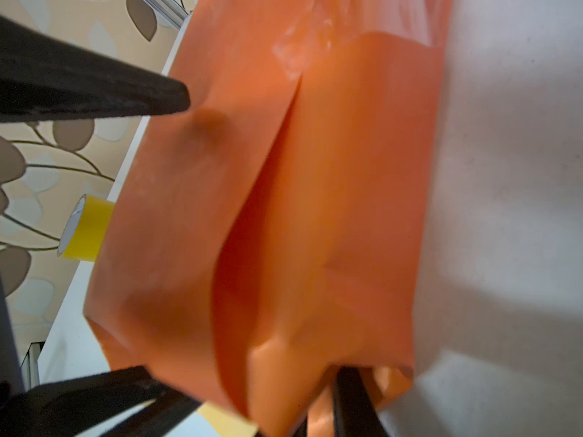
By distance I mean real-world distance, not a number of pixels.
Operator: Quick check: how far is the point at (95,280) from the point at (577,48)? Answer in a sentence.
Robot: Going straight from the point at (95,280) to the point at (577,48) covers 0.216 m.
Operator: Quick check: how far is the point at (342,77) from the point at (341,50)? Answer in a sentence.
Robot: Going straight from the point at (342,77) to the point at (341,50) covers 0.007 m.
Operator: Quick check: how far is the point at (575,85) from the point at (366,52)? Answer in a sentence.
Robot: Going straight from the point at (575,85) to the point at (366,52) covers 0.085 m.
